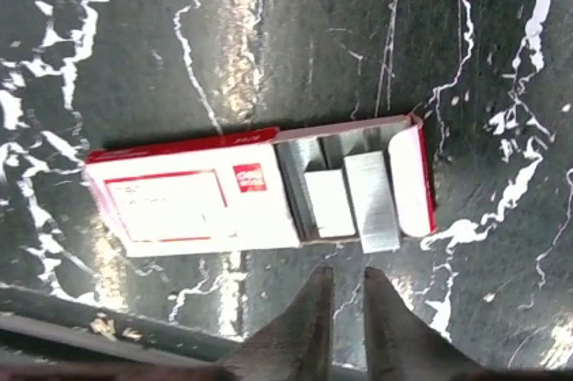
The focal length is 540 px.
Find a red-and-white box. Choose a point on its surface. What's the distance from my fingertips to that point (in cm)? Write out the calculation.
Where the fingertips would meet: at (350, 284), depth ≈ 14.9 cm
Red-and-white box: at (210, 195), depth ≈ 17.5 cm
Forward = object depth - fingertip depth = 17.5 - 14.9 = 2.6 cm
Right of the fingertips ≈ -4.6 cm
Down from the fingertips ≈ -2.6 cm
Distance = √(forward² + right² + down²) = √(2.6² + (-4.6)² + (-2.6)²) = 5.9 cm
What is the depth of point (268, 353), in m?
0.087
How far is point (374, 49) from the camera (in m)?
0.153
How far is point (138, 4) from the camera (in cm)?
15.7
